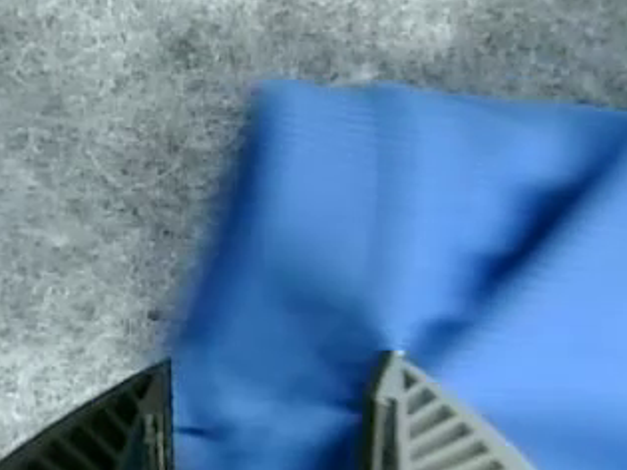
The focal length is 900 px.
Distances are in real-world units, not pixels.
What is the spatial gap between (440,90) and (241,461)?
0.204ft

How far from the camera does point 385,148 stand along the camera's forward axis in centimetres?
12.6

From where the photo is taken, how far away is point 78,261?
0.135 m

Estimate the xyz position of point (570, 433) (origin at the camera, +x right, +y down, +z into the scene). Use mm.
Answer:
(37, 29, 136)

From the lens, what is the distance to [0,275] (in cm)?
13.4

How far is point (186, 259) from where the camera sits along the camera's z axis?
137mm

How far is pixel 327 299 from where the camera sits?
129 mm

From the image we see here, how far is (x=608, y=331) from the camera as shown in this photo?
13.4 centimetres

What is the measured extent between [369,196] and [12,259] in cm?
5.4

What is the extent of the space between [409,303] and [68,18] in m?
0.064

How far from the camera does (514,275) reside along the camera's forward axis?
133mm

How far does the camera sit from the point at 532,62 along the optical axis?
139mm

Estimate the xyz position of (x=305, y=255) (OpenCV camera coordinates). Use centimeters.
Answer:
(-0.1, 0.3, 12.9)

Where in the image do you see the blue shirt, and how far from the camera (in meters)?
(281, 293), 0.130 meters
